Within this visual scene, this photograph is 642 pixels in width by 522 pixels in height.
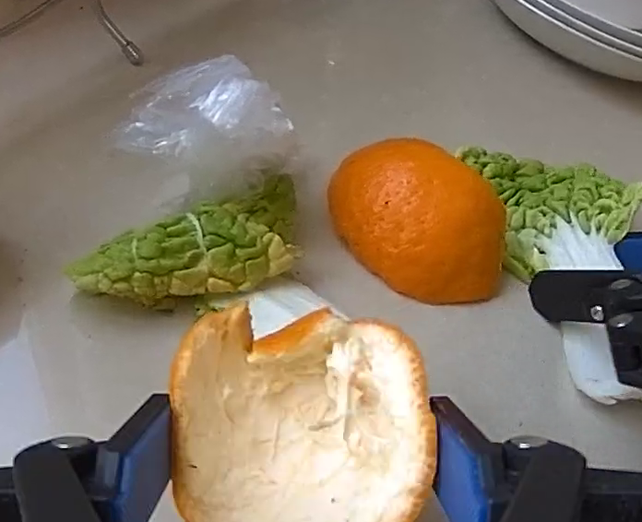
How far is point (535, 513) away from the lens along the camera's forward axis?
0.083m

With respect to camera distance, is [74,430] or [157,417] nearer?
[157,417]

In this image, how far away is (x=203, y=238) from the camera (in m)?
0.219

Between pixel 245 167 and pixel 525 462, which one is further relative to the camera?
pixel 245 167

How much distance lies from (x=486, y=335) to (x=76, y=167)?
0.168 m

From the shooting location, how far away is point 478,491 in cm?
10.7

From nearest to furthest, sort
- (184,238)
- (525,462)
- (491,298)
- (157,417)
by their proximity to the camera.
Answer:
(525,462)
(157,417)
(184,238)
(491,298)

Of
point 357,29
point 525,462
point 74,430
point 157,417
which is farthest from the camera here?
point 357,29

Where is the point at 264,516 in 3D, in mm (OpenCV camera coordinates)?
(-11, 51, 132)

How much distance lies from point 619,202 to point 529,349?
2.80 inches

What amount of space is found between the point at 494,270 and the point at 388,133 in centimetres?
9.2

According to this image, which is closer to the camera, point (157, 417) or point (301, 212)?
point (157, 417)

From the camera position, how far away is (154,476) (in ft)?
0.393

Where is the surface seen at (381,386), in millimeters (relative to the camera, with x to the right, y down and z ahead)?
(13, 27, 144)

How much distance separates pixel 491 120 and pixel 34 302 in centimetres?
23.0

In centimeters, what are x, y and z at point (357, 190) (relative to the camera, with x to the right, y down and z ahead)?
(1.3, -2.5, 24.5)

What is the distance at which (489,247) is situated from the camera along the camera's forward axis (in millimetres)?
243

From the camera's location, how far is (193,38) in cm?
33.6

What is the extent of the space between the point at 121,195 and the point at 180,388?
0.129 meters

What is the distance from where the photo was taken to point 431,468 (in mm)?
131

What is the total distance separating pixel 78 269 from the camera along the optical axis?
20.5 centimetres

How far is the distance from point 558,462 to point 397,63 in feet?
0.941

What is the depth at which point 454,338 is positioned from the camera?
235 mm
